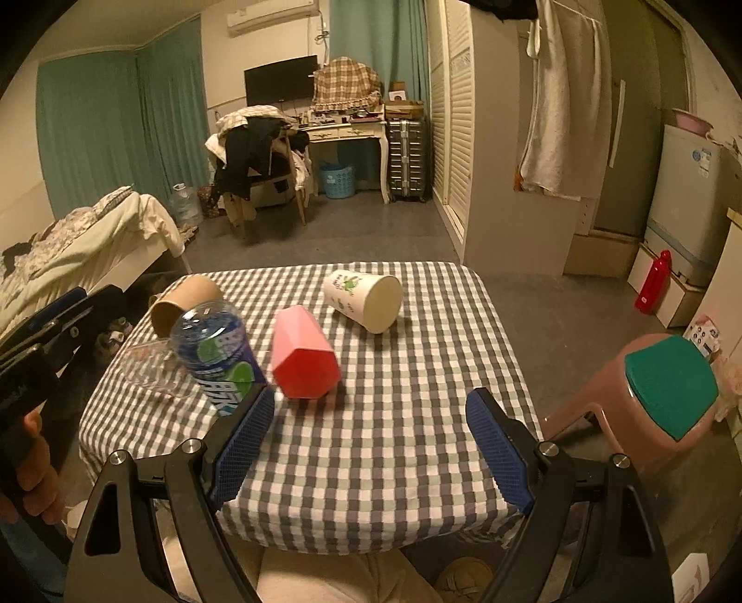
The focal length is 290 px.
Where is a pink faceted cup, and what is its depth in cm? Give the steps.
Position in the image: (302, 362)
Edges: (270, 369), (327, 339)
Size in pixels = sqrt((327 - 270)^2 + (369 - 339)^2) = 64 px
Physical size: about 6.0 cm
Depth = focal length * physical size / size in pixels = 290 * 6.0 / 64 = 27.2 cm
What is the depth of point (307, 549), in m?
0.18
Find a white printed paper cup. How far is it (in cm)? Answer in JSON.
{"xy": [366, 299], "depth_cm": 31.0}
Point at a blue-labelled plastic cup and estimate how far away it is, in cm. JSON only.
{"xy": [215, 352], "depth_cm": 20.4}
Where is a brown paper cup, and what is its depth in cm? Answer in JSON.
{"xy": [185, 302], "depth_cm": 29.6}
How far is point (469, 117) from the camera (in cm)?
116.9
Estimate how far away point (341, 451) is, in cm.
23.3
